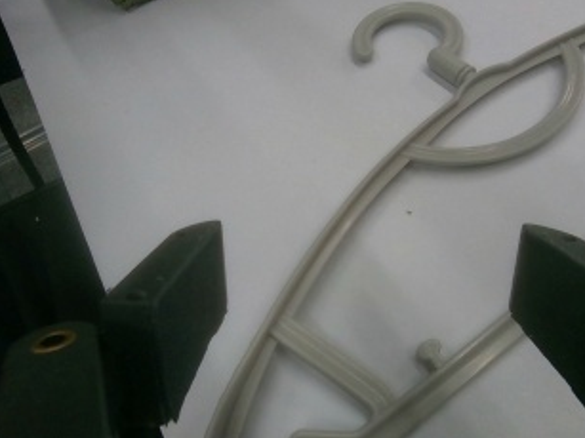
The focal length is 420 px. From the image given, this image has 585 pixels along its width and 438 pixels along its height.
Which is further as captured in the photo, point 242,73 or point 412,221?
point 242,73

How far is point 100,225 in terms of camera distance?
8.55 inches

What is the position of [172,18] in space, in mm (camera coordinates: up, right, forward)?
(144, -85, 304)

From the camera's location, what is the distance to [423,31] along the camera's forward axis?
247 mm

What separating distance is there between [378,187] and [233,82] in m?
0.120

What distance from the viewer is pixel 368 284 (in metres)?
0.172

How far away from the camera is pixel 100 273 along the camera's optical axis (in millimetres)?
202

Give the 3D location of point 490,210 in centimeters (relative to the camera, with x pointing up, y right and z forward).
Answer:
(0.4, 8.8, 17.7)

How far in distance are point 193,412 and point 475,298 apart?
117 mm

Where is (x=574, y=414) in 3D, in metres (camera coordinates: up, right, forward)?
(-0.067, 0.096, 0.132)

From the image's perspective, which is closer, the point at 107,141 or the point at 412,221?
the point at 412,221

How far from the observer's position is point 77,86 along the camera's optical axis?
0.281m

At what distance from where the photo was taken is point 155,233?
0.682 ft

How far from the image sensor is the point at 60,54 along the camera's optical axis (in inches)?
11.97

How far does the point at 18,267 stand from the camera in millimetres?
289

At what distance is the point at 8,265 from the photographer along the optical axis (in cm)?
28.8

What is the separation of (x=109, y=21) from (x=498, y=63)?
27.1cm

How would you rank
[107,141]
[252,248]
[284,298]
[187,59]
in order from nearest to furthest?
[284,298], [252,248], [107,141], [187,59]

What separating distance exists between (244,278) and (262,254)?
0.044 ft

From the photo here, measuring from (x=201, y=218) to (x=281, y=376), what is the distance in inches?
3.42

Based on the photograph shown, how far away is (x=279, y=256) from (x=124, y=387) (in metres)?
0.120

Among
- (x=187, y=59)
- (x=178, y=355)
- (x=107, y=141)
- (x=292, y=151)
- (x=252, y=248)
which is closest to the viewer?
(x=178, y=355)

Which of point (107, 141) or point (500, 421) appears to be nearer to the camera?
point (500, 421)
